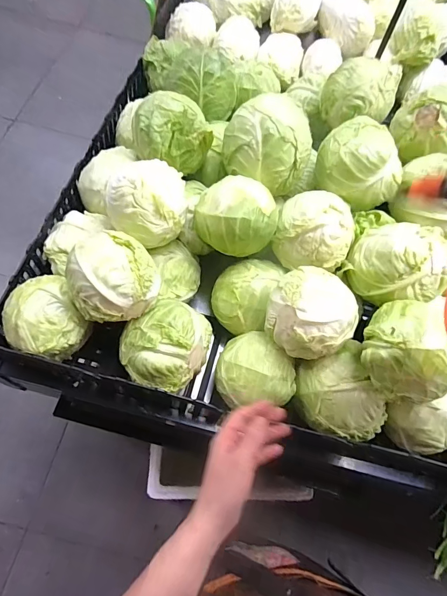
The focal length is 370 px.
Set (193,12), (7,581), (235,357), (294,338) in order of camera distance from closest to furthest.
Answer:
(294,338), (235,357), (193,12), (7,581)

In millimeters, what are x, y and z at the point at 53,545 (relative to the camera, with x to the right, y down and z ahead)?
(-558, 813, 1201)

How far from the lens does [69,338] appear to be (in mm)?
536

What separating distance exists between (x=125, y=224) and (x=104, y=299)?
0.126m

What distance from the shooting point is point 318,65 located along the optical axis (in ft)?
2.834

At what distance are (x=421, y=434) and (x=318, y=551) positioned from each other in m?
1.000

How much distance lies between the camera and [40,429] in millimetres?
1313

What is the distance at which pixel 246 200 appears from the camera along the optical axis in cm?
53.0

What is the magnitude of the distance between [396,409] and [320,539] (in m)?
1.021

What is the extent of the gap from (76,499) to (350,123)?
4.527 feet

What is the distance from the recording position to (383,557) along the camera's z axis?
127.2cm

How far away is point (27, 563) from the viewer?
3.827ft

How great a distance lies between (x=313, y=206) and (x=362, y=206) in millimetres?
113

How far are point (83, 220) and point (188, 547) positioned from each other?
48.9 cm

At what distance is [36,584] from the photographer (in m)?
1.154

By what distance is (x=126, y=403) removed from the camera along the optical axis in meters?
0.632

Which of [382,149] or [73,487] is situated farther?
[73,487]

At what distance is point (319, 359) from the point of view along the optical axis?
0.540 metres

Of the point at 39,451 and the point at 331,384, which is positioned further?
the point at 39,451

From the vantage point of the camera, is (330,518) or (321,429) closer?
(321,429)

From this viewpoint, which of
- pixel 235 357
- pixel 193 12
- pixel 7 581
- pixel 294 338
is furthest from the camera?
pixel 7 581

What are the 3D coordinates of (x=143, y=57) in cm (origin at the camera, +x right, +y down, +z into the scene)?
(-17.1, -51.4, 78.3)

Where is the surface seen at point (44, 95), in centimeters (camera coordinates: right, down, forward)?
(-90.9, -103.3, 186.2)
